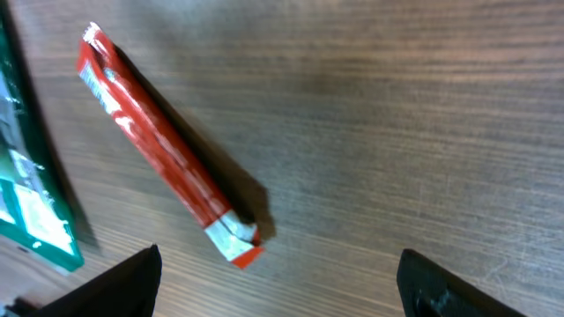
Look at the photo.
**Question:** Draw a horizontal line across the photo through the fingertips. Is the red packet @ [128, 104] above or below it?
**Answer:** Above.

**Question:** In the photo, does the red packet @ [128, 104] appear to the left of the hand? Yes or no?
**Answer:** yes

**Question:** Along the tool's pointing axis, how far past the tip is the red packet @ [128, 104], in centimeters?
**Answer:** Approximately 7.5 cm.

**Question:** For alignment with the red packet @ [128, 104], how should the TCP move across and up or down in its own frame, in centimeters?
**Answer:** 8.0 cm left; 3.5 cm up.

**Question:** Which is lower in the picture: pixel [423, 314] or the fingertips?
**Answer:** Pixel [423, 314].

